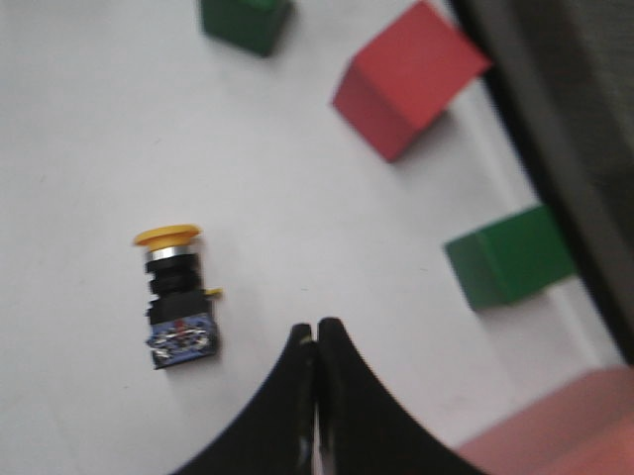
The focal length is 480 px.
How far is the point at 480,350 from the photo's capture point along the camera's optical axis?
307 millimetres

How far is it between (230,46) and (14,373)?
23.4cm

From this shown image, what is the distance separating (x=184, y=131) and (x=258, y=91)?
54 millimetres

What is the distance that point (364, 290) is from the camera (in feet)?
0.999

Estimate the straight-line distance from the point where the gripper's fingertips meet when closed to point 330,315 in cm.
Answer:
18.3

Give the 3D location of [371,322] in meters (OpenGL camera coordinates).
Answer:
(0.032, -0.059, -0.301)

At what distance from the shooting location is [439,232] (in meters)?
0.319

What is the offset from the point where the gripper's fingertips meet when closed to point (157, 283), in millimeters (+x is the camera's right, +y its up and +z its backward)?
(-86, 2, -136)

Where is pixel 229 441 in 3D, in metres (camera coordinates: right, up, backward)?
(-0.013, -0.030, -0.069)

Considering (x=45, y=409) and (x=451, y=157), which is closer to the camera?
(x=45, y=409)

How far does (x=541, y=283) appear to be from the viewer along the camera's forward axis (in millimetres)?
271

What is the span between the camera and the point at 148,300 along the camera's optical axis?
28.5 cm

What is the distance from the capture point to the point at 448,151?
32.9cm

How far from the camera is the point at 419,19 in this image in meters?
0.279

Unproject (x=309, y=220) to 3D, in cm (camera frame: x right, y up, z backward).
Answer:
(-0.7, 0.5, -30.9)

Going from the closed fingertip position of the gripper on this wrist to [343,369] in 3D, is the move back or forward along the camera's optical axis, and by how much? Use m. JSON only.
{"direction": "back", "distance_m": 0.028}

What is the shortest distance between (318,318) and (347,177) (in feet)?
0.304

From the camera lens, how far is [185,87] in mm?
313

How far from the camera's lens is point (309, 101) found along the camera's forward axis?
1.062ft

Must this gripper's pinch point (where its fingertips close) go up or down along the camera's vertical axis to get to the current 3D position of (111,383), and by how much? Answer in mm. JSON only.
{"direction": "down", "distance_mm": 55}

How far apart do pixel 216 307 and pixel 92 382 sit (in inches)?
3.04

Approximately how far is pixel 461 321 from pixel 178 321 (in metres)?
0.173

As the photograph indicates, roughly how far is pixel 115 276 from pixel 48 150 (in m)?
0.087
